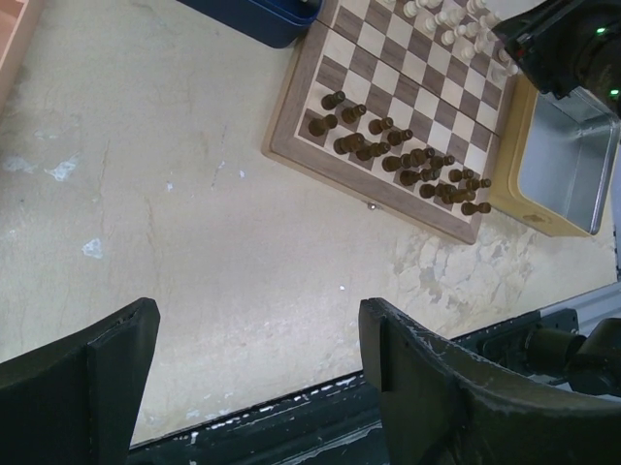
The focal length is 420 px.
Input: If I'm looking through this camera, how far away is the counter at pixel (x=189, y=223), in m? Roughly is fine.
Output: around 0.38 metres
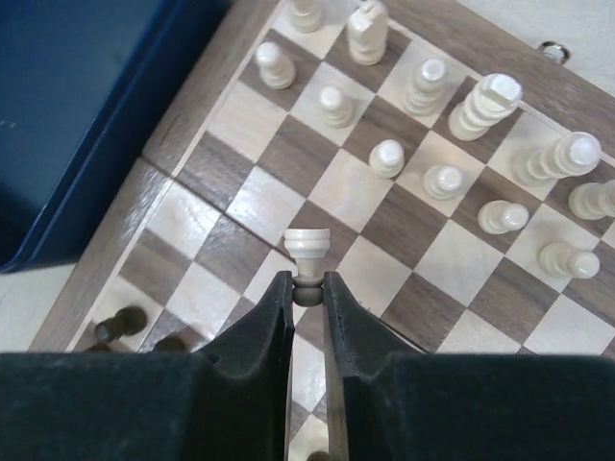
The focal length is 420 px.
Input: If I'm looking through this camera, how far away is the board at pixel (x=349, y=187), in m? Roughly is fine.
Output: around 0.20 metres
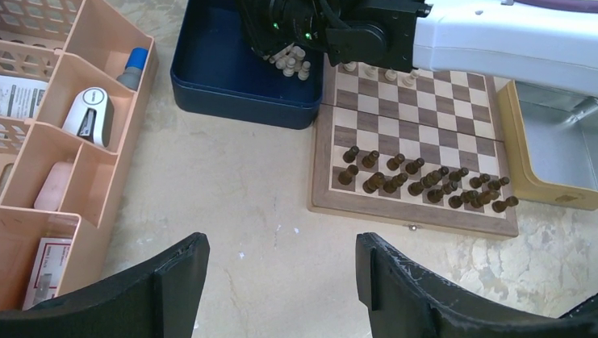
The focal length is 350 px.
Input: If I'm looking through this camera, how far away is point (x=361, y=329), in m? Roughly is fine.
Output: around 0.39 metres
